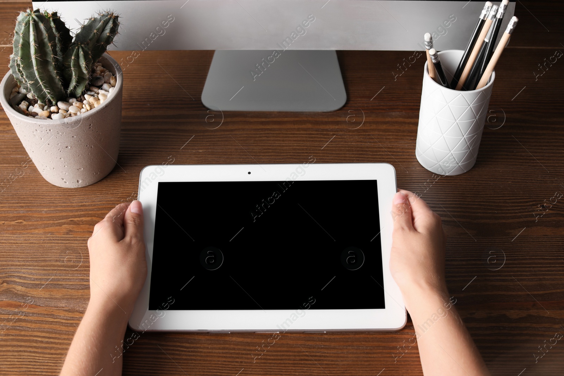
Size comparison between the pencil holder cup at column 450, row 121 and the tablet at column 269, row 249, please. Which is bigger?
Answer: Physically, out of the tablet at column 269, row 249 and the pencil holder cup at column 450, row 121, the larger is the tablet.
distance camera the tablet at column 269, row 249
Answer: From where the picture was taken, the tablet at column 269, row 249 is about 20.0 in away.
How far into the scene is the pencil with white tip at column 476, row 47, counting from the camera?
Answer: Seen from the camera, the pencil with white tip at column 476, row 47 lies at a depth of 20.4 in.
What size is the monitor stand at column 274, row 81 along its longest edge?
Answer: The longest visible dimension of the monitor stand at column 274, row 81 is 6.0 in.
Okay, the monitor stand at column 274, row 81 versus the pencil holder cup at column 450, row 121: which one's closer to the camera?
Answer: Of the two, the monitor stand at column 274, row 81 and the pencil holder cup at column 450, row 121, the one nearest the camera is the pencil holder cup.
